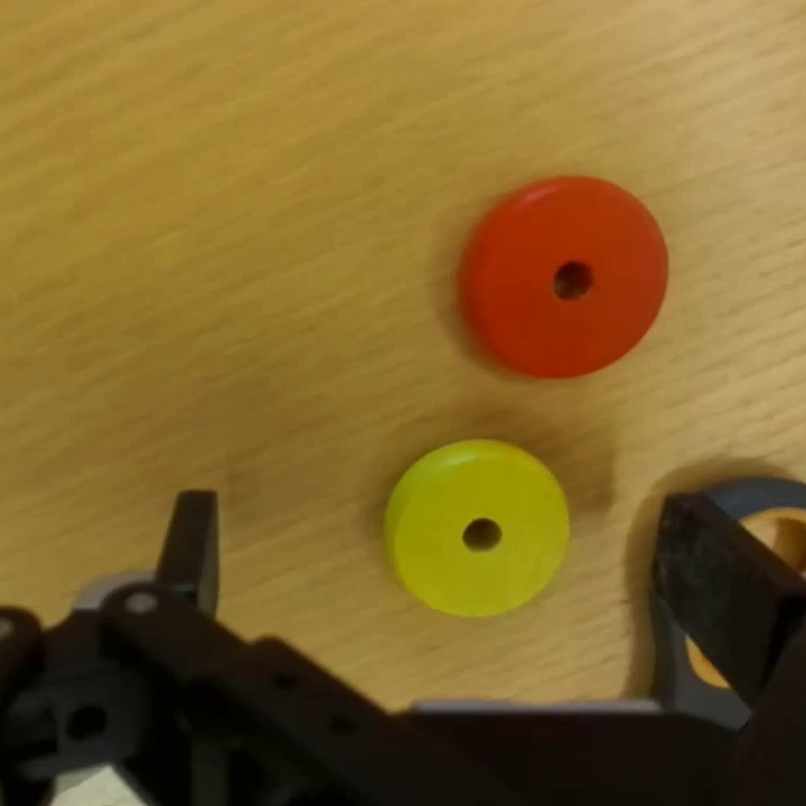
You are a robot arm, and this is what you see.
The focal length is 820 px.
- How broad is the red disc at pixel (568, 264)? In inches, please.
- My estimate is 1.4 in.
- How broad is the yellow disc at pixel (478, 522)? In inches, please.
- My estimate is 1.4 in.
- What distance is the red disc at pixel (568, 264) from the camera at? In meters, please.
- Roughly 0.150 m from the viewpoint.
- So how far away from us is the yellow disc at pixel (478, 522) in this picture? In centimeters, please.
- Its depth is about 17.1 cm.
